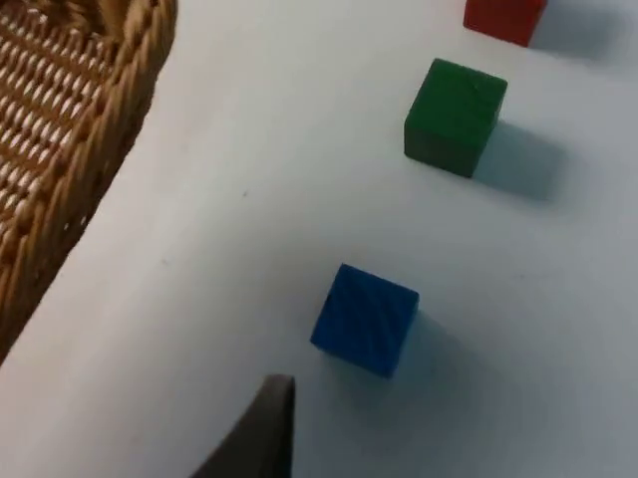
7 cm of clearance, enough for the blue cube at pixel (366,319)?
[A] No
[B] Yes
[B] Yes

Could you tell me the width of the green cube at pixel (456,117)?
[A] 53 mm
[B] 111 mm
[A] 53 mm

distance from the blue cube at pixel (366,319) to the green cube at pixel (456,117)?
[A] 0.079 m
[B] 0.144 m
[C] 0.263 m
[B] 0.144 m

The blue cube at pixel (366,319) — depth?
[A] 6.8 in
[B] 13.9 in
[B] 13.9 in

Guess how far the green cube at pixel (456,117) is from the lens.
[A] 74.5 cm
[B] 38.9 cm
[B] 38.9 cm

